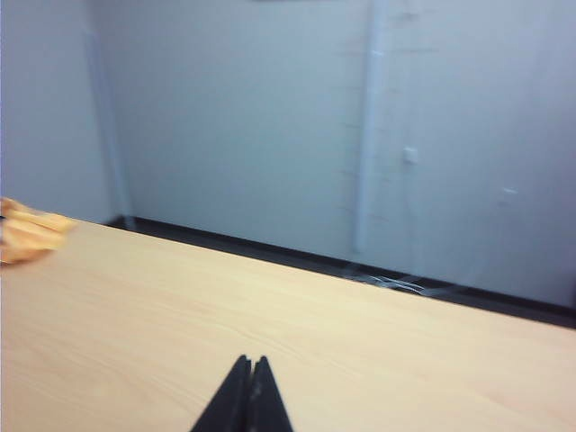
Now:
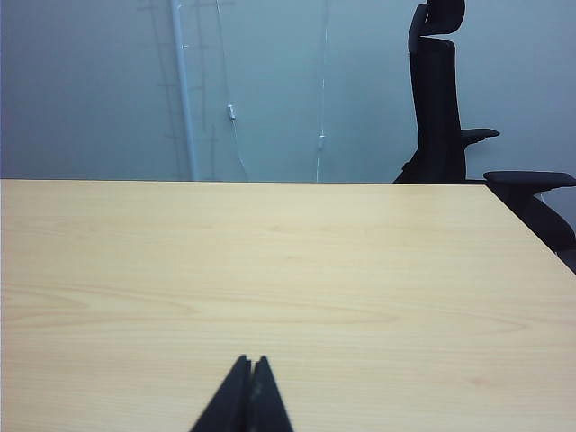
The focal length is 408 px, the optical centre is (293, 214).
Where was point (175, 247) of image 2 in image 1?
[398, 406]
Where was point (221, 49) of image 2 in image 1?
[410, 94]
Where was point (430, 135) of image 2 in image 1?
out of view
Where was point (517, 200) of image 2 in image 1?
out of view
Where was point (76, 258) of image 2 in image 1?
[308, 397]
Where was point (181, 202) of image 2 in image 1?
[390, 325]
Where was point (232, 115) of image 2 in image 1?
[408, 159]
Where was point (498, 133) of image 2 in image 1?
out of view
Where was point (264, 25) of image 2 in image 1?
[461, 72]
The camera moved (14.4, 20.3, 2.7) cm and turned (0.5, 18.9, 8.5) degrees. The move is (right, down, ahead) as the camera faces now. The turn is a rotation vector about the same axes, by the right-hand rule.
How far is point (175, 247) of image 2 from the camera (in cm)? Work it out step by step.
In image 1: (398, 406)
Lens distortion: small
With the camera's turn undone = (398, 406) rotated by (-0.5, -18.9, -8.5) degrees = (288, 396)
Parallax in y = 396 - 247 = 149 px
Pixels from centre = 396 - 214 = 182 px
Depth = (focal length · move down - pixels from centre · move ahead) / parallax = (408 · 20.3 - 182 · 2.7) / 149 = (8282.4 - 491.4) / 149 = 7791 / 149 = 52.3 cm
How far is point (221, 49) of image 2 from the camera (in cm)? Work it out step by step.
In image 1: (410, 94)
Lens distortion: small
With the camera's turn undone = (410, 94) rotated by (-0.5, -18.9, -8.5) degrees = (255, 96)
Parallax in y = 96 - 49 = 47 px
Pixels from centre = 96 - 214 = -118 px
Depth = (focal length · move down - pixels from centre · move ahead) / parallax = (408 · 20.3 - (-118) · 2.7) / 47 = (8282.4 - (-318.6)) / 47 = 8601 / 47 = 183.0 cm
